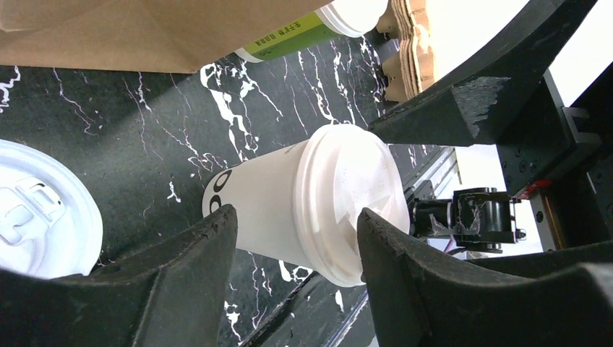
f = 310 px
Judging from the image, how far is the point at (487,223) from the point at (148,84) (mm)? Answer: The vector from the point at (487,223) to the point at (148,84) has a length of 416 mm.
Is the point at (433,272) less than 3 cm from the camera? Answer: no
